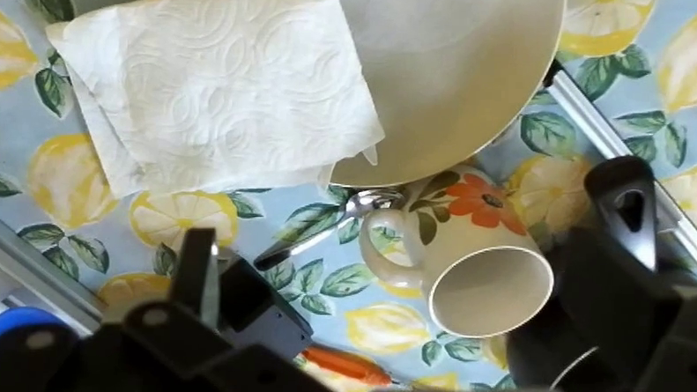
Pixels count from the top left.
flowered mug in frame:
Y
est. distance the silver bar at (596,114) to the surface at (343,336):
280 mm
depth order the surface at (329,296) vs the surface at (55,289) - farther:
The surface at (329,296)
